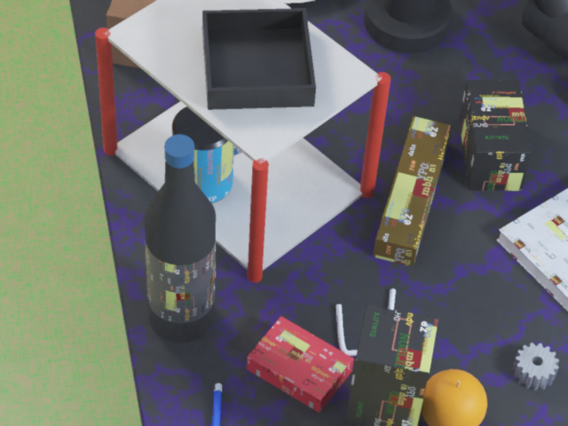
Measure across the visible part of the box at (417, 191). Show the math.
True span ≈ 5.0 cm
Edges: (392, 185), (433, 196)
Span in pixels = √((433 − 392)² + (196 − 185)²) = 42 px
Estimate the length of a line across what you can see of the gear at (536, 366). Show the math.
True span ≈ 4.7 cm
Edges: (516, 360), (556, 373)
Span in pixels = √((556 − 516)² + (373 − 360)²) = 42 px
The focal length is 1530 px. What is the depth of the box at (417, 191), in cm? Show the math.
Depth = focal length × true span ÷ span in pixels = 1530 × 5.0 ÷ 42 = 182.1 cm
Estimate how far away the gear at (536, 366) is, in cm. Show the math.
Depth = focal length × true span ÷ span in pixels = 1530 × 4.7 ÷ 42 = 171.2 cm
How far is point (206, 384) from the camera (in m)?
1.711
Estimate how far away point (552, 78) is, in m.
2.028
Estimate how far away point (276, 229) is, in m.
1.844
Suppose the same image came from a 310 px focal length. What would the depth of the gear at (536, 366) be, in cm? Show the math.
Depth = focal length × true span ÷ span in pixels = 310 × 4.7 ÷ 42 = 34.7 cm
